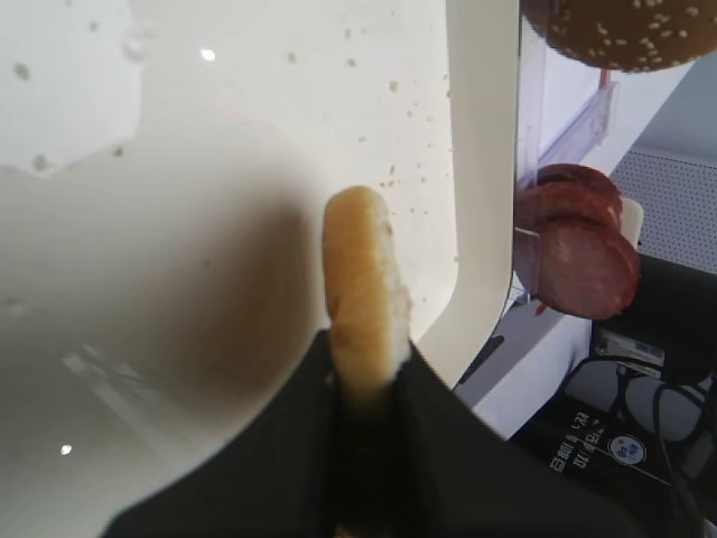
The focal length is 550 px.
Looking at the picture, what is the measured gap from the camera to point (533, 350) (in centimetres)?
43.4

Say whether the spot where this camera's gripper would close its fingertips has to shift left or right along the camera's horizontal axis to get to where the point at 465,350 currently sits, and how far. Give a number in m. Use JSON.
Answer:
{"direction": "right", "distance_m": 0.049}

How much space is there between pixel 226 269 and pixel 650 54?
16.0 centimetres

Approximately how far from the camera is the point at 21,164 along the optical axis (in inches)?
3.95

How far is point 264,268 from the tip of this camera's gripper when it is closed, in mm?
52

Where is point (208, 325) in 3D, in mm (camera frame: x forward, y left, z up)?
(148, 41, -22)

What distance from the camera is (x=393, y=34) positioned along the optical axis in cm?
17.4

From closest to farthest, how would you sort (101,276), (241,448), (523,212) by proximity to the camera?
1. (241,448)
2. (101,276)
3. (523,212)

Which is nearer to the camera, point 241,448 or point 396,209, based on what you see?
point 241,448

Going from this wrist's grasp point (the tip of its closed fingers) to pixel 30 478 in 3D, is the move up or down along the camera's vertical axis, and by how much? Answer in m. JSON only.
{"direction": "down", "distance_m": 0.023}

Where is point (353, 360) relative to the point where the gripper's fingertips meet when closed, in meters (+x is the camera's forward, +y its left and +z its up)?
(-0.021, 0.002, 0.007)

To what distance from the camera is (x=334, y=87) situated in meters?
0.159

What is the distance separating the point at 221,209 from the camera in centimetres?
13.9

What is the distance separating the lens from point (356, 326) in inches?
4.02

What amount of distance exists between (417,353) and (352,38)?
9.8 centimetres

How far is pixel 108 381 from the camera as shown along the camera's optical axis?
0.129m

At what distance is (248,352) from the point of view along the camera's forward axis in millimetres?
164

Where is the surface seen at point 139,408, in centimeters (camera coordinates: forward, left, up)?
(13.8, 5.5, -4.1)

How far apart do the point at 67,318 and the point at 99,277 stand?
0.010m

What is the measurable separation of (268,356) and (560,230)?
14.8cm

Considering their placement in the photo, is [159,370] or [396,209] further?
[396,209]

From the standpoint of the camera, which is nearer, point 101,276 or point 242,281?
point 101,276

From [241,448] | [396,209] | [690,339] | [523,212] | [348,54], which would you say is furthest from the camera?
[690,339]

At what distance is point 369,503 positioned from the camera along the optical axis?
98mm

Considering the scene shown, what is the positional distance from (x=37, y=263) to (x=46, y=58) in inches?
1.52

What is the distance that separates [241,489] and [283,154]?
4.09 inches

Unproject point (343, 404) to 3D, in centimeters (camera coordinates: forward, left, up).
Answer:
(9.7, 0.3, -2.8)
